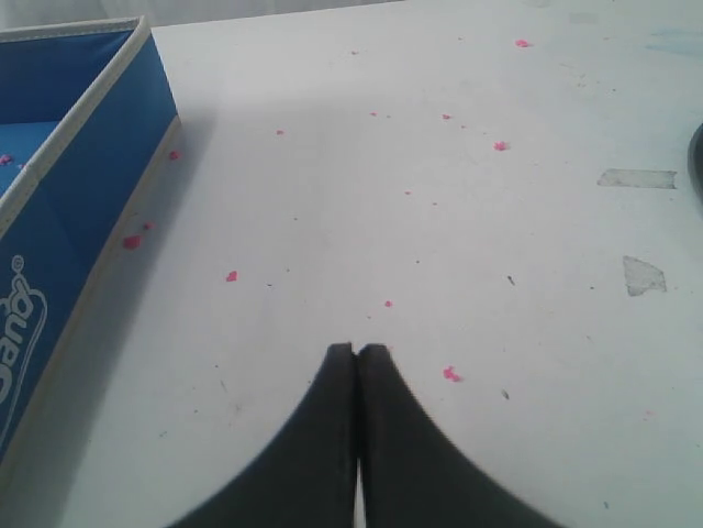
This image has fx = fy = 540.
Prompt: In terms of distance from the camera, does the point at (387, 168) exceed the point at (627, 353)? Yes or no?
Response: yes

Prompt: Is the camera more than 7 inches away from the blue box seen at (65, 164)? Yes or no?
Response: yes

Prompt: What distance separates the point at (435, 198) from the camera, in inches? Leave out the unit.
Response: 15.0

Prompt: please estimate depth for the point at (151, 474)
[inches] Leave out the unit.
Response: 9.8

